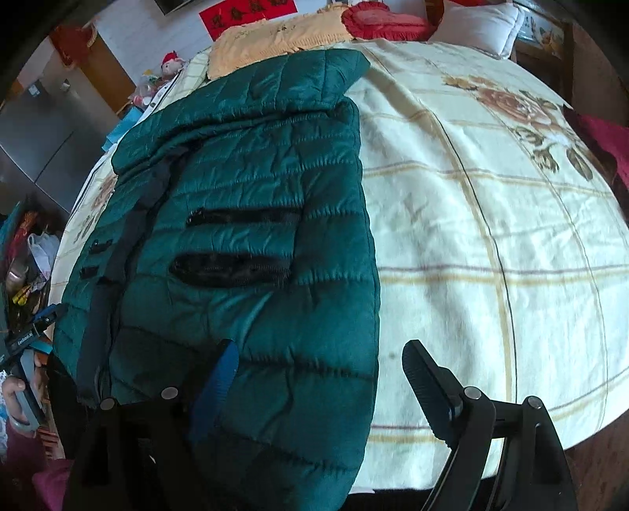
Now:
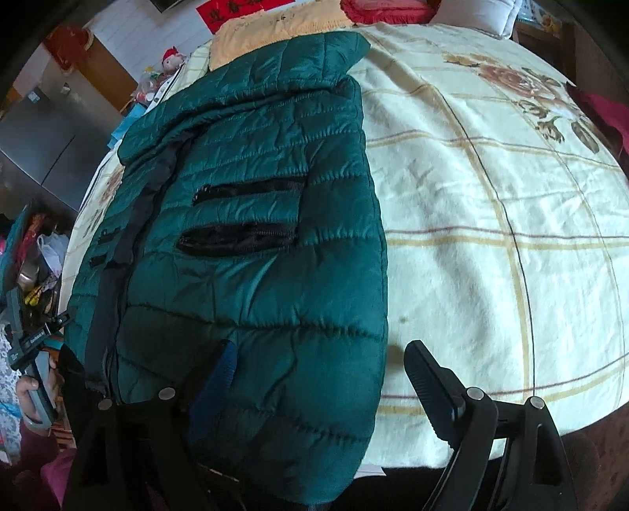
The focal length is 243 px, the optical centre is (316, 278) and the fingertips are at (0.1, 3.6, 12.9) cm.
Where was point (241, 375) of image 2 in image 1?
[237, 407]
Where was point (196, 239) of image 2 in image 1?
[190, 266]
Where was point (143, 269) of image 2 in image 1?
[136, 290]
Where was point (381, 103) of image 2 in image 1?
[379, 130]
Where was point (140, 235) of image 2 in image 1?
[132, 253]
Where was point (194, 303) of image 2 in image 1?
[188, 331]
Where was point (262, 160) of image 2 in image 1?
[257, 187]
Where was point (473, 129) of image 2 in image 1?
[470, 160]
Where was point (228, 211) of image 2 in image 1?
[222, 239]
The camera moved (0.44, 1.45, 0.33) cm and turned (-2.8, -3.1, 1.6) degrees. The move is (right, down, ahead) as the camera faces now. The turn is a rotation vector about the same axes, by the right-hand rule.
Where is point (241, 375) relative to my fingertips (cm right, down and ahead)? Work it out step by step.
In image 1: (237, 407)
Lens distortion: too large to triangulate
Depth ~ 11.0 cm
Right of the camera ~ -3.7 cm
Down from the camera ~ 4.8 cm
Offset = (right, down, depth) - fingertips = (-3.7, 4.8, 11.0) - (0.1, 3.6, 12.9) = (-3.8, 1.2, -1.9) cm
Is that point where the fingertips would close? maybe
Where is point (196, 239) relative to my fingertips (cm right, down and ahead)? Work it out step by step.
In image 1: (190, 266)
Lens distortion: too large to triangulate
Depth ~ 16.6 cm
Right of the camera ~ -9.1 cm
Down from the camera ~ -2.9 cm
Offset = (right, down, depth) - fingertips = (-9.1, -2.9, 16.6) - (0.1, 3.6, 12.9) = (-9.2, -6.5, 3.7) cm
Is that point where the fingertips would close? no
